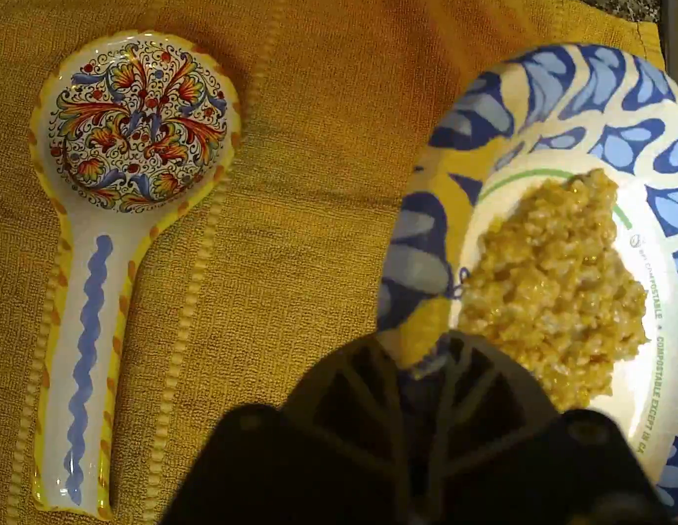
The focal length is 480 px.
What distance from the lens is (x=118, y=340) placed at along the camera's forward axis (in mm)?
242

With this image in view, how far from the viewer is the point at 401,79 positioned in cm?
28.7

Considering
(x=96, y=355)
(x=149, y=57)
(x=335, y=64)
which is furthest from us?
(x=335, y=64)

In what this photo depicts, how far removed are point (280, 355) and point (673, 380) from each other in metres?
0.188

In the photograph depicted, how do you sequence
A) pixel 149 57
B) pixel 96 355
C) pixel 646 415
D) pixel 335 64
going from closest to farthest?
1. pixel 646 415
2. pixel 96 355
3. pixel 149 57
4. pixel 335 64

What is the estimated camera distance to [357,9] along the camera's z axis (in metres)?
0.291

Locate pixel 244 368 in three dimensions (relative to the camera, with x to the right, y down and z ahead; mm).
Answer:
(-49, 56, 262)

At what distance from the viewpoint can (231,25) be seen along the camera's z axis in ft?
0.927

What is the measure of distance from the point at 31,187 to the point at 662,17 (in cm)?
45.9

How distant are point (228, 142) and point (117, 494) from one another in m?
0.187

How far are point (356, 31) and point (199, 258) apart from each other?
0.550 ft

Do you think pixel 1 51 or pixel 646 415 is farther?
pixel 1 51

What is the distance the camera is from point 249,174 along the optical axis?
0.898 feet

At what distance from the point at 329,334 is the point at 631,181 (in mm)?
170

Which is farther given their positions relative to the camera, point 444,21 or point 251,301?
point 444,21

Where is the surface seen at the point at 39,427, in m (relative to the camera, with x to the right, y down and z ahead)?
(-0.144, 0.080, 0.234)

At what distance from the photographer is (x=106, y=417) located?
23.8 centimetres

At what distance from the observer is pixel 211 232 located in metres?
0.269

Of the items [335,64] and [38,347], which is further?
[335,64]

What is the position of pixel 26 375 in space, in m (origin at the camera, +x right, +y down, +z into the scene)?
(-0.162, 0.060, 0.252)

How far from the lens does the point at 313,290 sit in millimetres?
269

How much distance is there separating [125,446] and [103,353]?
2.02 inches

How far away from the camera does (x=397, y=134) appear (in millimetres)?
283
